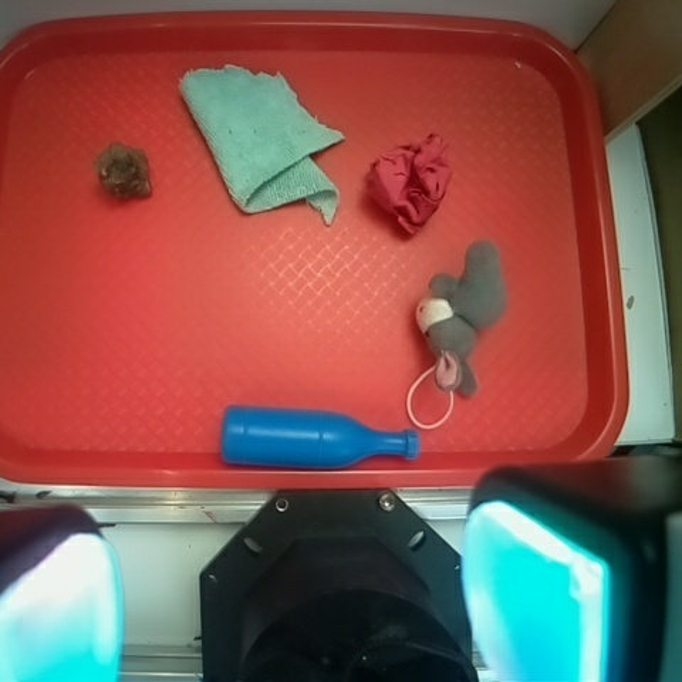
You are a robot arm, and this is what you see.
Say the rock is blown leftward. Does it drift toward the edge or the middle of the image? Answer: The edge
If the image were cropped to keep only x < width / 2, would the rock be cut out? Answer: No
